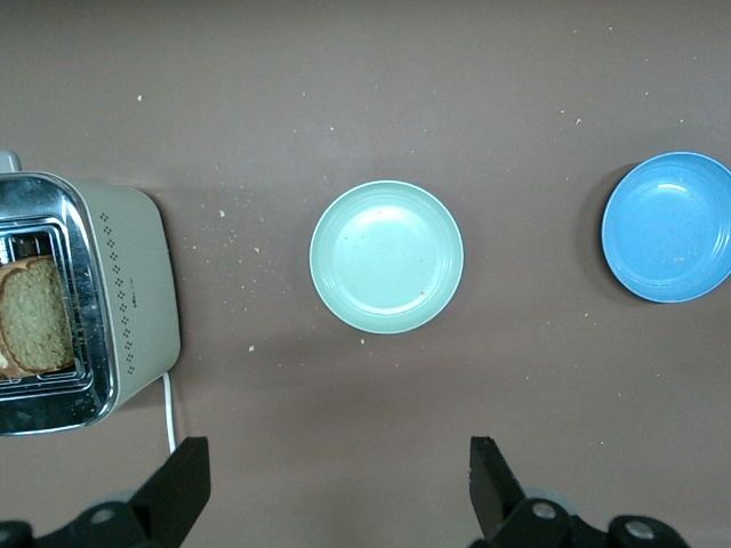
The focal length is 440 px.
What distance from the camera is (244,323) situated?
600 millimetres

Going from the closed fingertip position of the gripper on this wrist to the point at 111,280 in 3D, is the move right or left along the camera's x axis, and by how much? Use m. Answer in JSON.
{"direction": "left", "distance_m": 0.243}

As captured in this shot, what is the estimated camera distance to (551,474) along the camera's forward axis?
0.638 meters

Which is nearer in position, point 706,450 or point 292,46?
point 292,46

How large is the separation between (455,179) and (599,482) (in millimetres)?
486

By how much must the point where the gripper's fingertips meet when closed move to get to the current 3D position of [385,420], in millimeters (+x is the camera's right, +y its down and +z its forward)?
(33, 137, 457)

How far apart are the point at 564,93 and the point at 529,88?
0.047 m

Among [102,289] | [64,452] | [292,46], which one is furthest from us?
[64,452]

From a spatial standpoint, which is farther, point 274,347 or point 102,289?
point 274,347

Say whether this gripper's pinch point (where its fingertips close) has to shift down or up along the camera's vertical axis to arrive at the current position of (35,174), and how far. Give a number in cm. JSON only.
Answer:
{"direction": "up", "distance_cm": 15.8}

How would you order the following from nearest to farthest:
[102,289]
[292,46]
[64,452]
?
[102,289], [292,46], [64,452]

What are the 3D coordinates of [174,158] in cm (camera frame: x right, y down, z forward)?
(-25.3, -15.7, 57.1)

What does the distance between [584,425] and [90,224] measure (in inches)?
26.16

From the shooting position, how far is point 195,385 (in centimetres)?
60.8

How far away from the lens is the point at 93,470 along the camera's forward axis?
2.026 feet

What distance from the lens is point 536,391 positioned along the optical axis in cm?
62.2

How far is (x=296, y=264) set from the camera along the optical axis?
1.944 feet

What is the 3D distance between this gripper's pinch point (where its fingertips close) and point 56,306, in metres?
0.383

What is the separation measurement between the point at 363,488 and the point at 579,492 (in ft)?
1.038

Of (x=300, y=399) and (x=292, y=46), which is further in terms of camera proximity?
(x=300, y=399)

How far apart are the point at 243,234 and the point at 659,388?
2.038 feet

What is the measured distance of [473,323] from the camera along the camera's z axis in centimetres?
60.9

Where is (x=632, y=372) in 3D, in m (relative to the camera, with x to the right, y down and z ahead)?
(0.373, 0.133, 0.623)

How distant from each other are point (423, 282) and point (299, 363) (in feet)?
0.662

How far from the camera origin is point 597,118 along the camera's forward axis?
580 mm

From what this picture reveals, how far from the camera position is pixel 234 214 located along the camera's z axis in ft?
1.910

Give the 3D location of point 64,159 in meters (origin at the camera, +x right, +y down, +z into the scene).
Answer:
(-0.394, -0.155, 0.568)
